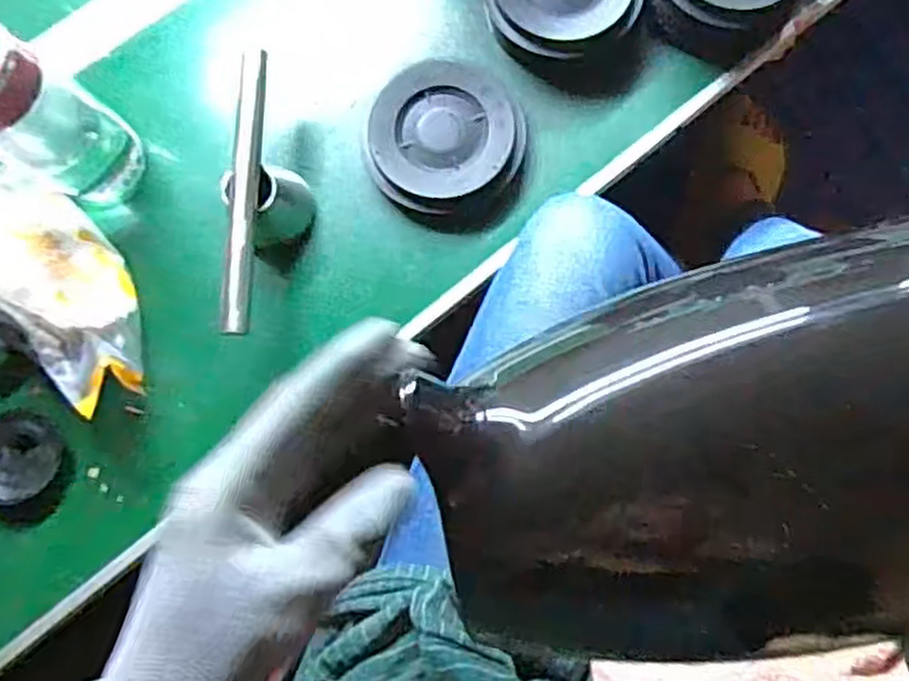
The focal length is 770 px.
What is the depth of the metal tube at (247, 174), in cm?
52.9
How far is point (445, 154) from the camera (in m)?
0.568
